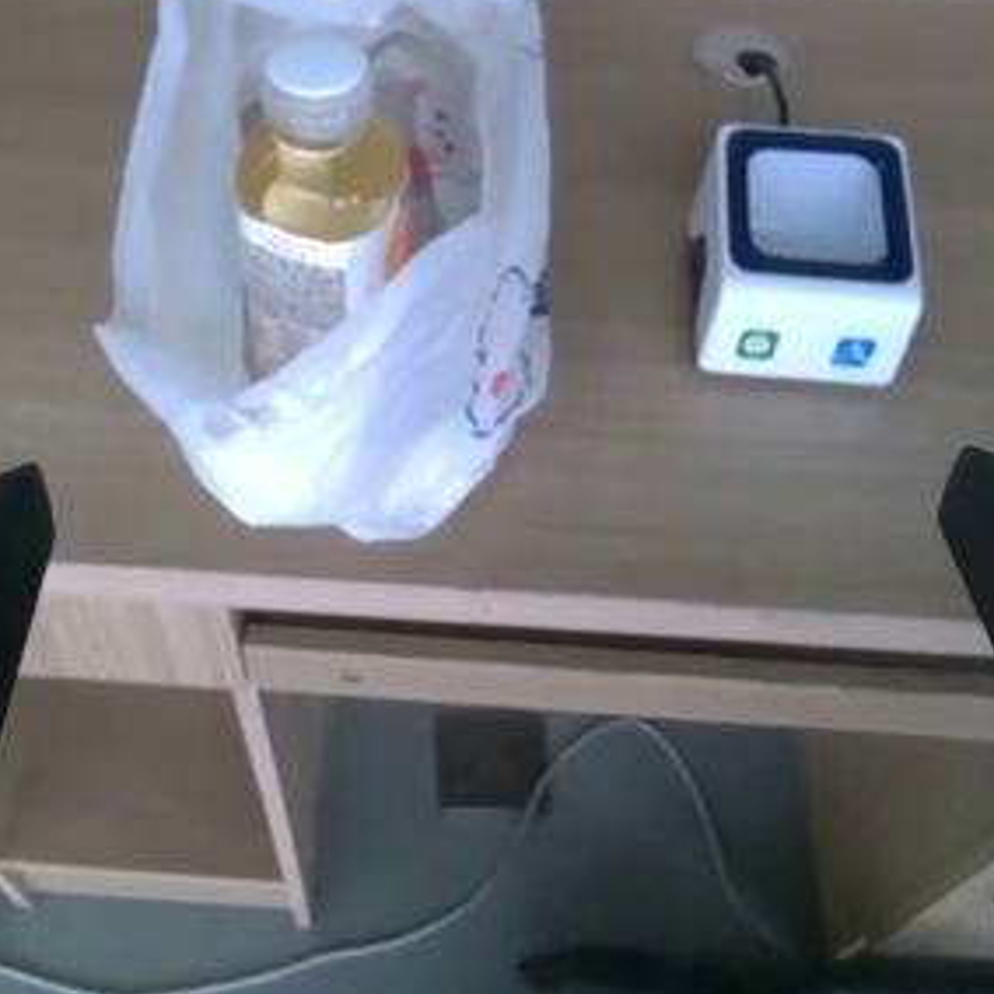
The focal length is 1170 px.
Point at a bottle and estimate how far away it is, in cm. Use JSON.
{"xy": [327, 152], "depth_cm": 42.0}
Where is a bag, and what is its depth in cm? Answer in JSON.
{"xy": [351, 442], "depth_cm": 42.0}
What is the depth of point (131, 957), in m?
1.101
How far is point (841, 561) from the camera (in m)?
0.506
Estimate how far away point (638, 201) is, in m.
0.631
